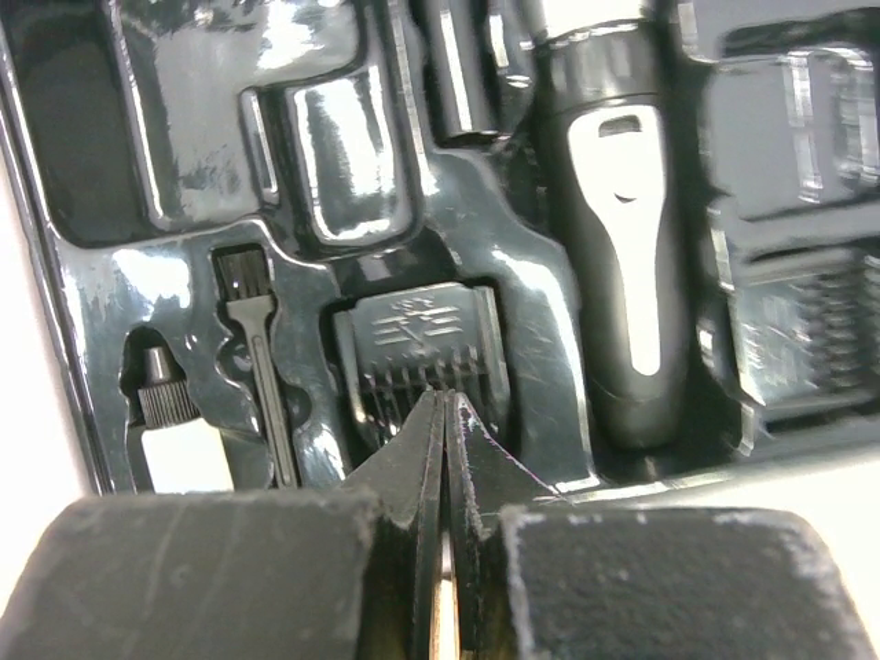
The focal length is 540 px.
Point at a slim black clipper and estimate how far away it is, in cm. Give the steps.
Position in the image: (626, 234)
Edges: (552, 228), (675, 213)
Size in pixels = sqrt((675 - 552)^2 + (228 - 213)^2) = 124 px
Actual size ≈ 3.5 cm
Depth = focal length * actual size / size in pixels = 540 * 3.5 / 124 = 15.2 cm
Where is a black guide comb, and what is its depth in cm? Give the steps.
Position in the image: (415, 345)
Edges: (345, 377), (503, 350)
Size in pixels = sqrt((503 - 345)^2 + (377 - 350)^2) = 160 px
Actual size ≈ 4.6 cm
Depth = focal length * actual size / size in pixels = 540 * 4.6 / 160 = 15.5 cm
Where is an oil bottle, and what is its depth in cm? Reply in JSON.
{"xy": [169, 433], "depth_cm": 15.3}
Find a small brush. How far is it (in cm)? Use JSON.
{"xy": [255, 358], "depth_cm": 15.1}
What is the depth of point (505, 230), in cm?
14.8
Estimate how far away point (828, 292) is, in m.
0.16
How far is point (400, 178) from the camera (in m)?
0.17
